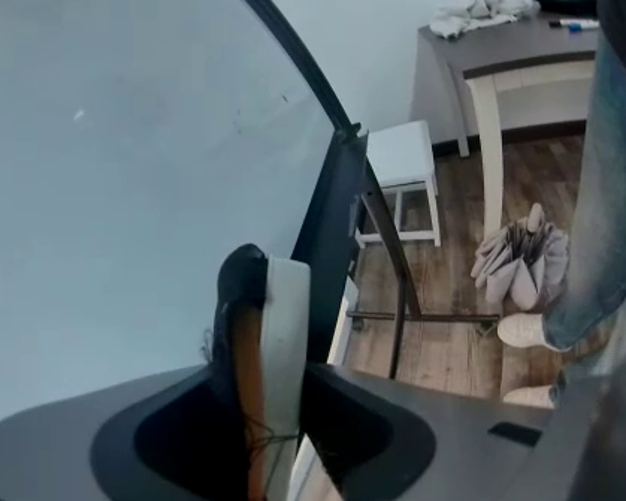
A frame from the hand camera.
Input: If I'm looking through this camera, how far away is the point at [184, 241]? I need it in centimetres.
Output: The point at [184, 241] sits about 10.7 centimeters away.
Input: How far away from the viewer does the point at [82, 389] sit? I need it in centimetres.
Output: About 5.4 centimeters from the camera.
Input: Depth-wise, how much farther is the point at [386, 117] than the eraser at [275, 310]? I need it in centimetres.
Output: Looks like 115.2 centimeters.
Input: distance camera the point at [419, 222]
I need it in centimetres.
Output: Close to 118.0 centimeters.
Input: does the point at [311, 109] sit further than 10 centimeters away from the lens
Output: yes
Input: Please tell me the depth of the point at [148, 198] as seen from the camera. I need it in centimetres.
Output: Looks like 9.1 centimeters.
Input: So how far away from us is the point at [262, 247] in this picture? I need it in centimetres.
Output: It's roughly 15.7 centimeters from the lens.
